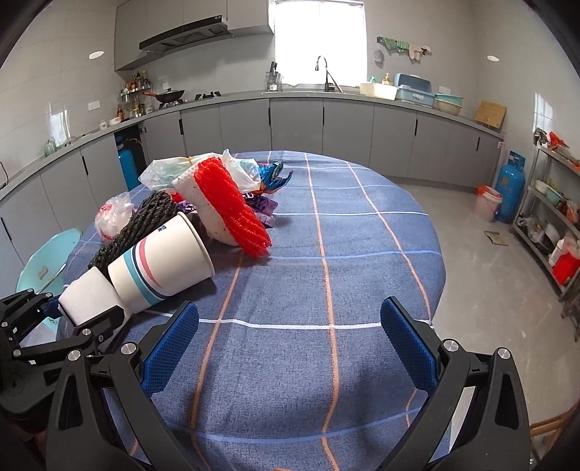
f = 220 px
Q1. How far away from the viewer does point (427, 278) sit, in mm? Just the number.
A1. 196

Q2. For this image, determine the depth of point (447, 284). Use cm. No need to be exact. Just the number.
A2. 97

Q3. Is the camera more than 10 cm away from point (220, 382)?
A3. yes

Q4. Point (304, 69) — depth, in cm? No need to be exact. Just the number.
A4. 181

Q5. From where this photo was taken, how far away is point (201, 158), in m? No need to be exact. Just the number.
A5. 0.26

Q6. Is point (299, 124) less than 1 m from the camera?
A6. no

